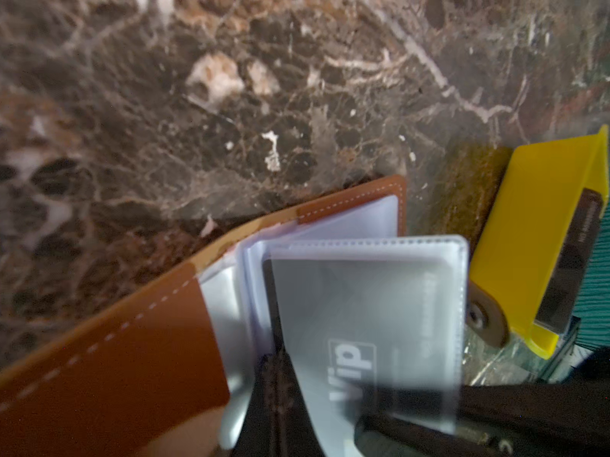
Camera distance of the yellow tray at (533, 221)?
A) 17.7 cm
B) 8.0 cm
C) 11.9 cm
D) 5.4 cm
A
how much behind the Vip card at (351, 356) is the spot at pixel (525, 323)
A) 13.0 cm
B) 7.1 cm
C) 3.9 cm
B
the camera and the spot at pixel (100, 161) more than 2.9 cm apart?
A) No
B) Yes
B
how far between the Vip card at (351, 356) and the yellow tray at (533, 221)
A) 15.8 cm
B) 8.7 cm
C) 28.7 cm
A
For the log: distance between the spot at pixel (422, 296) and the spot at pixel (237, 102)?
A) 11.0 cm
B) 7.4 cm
B
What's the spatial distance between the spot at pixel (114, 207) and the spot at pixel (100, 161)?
1.1 cm
